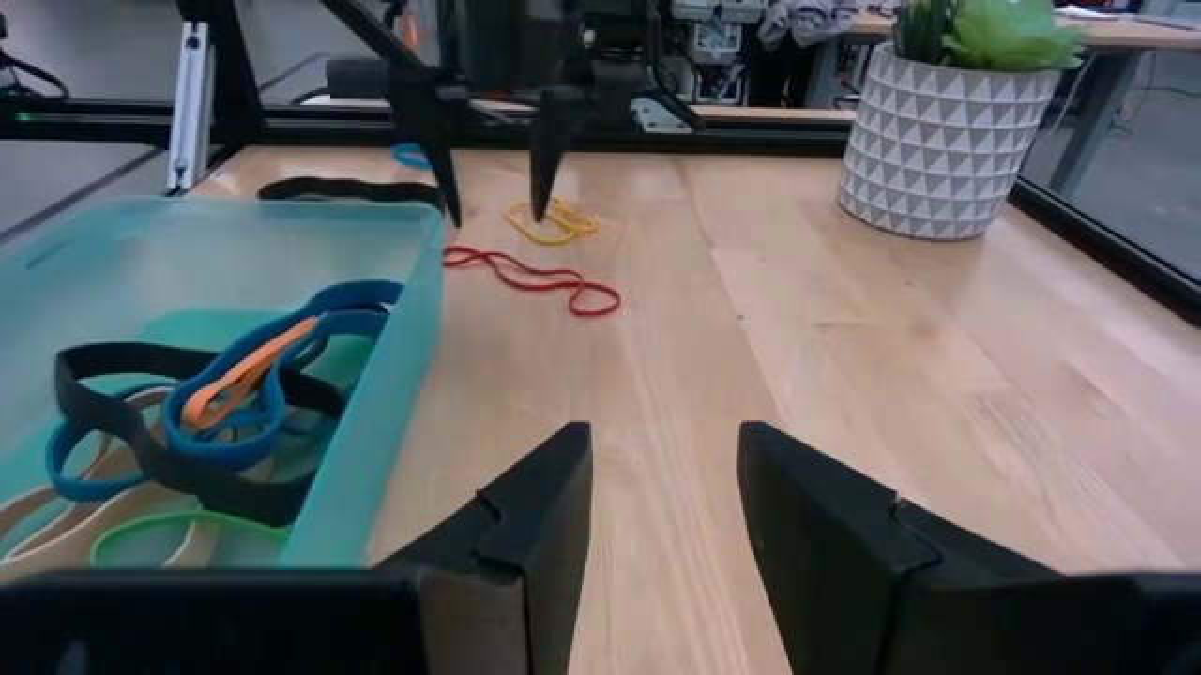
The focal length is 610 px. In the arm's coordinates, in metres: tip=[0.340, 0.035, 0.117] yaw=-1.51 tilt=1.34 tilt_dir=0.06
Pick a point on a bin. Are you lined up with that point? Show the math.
Bin: at (376, 300)
Where the gripper would land, going straight down: below the image
Offset right in the image ~ -0.131 m
Offset up in the image ~ 0.199 m
Image right, in the arm's axes = (cos(yaw), sin(yaw)) = (cos(-1.51), sin(-1.51)) = (0.061, -0.998)
Image up, in the arm's axes = (-sin(yaw), cos(yaw)) = (0.998, 0.061)
Move = offset right * image right + offset up * image up = -0.131 * (0.061, -0.998) + 0.199 * (0.998, 0.061) = (0.191, 0.143) m
Goal = tip + move = (0.340, 0.035) + (0.191, 0.143) = (0.531, 0.178) m
Length of the move = sqrt(0.191**2 + 0.143**2) = 0.239 m
Lined up (within 0.02 m)? 0.239 >= 0.02, so no
